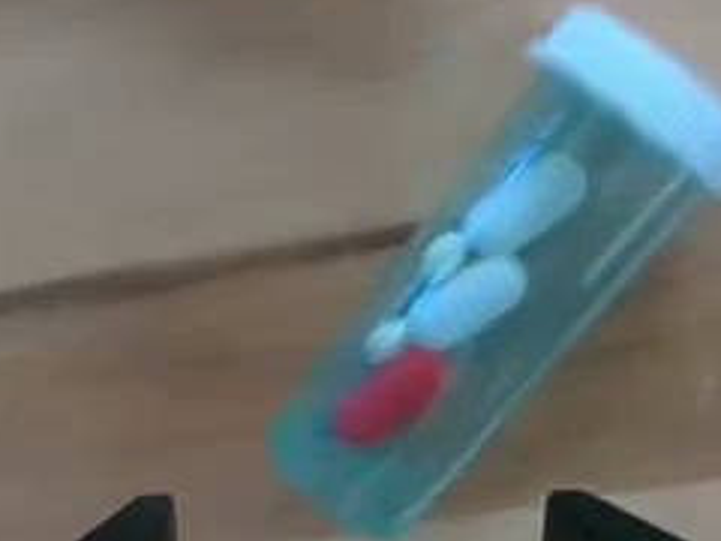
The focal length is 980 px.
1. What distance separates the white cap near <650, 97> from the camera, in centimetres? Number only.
11.7
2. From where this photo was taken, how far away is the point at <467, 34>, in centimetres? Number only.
12.4
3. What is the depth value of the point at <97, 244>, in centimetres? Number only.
12.6
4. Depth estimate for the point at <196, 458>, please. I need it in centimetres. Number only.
13.4
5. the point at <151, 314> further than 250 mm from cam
No.
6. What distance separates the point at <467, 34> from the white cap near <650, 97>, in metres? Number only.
0.023
